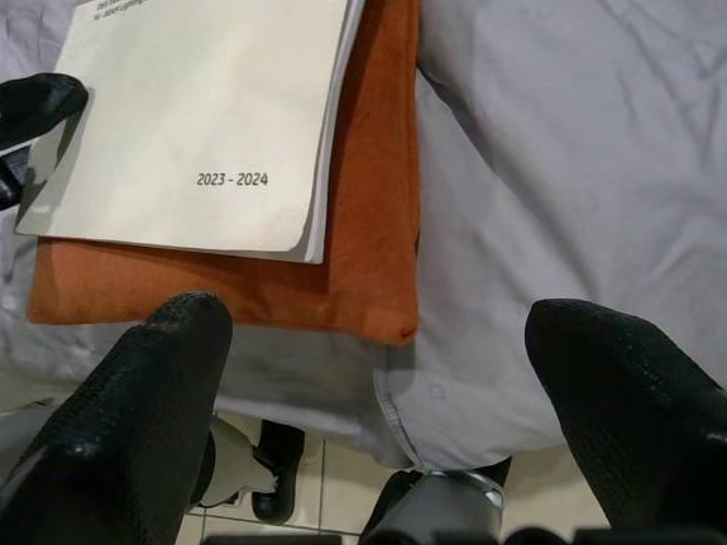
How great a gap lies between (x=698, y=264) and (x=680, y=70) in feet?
0.296

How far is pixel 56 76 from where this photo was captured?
265 mm

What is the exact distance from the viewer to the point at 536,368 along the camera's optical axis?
4.01 inches

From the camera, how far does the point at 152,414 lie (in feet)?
0.217

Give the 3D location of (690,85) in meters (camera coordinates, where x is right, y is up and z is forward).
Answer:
(0.148, 0.085, 0.236)

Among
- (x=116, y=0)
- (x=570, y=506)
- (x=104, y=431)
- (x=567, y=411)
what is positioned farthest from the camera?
(x=570, y=506)

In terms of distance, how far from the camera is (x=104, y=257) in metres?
0.262

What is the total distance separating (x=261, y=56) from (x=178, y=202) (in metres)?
0.074

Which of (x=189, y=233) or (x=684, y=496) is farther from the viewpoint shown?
(x=189, y=233)

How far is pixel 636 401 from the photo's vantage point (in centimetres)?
7.0

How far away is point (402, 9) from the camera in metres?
0.256

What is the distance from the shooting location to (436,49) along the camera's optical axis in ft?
0.880

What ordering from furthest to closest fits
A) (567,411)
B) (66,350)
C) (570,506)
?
1. (570,506)
2. (66,350)
3. (567,411)

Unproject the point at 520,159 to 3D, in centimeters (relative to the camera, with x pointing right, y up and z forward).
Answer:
(7.6, 5.4, 25.1)

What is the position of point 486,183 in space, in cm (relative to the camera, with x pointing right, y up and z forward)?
(6.2, 4.5, 26.3)

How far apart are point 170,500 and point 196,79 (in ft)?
0.693

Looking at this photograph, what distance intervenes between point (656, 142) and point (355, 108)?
0.135m

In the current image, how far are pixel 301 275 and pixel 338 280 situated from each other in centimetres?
1.7

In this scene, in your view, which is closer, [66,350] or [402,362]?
[402,362]

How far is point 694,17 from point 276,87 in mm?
204

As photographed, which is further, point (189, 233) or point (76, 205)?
point (76, 205)

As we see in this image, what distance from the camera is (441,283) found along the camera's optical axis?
0.907ft

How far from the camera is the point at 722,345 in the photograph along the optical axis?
243 mm
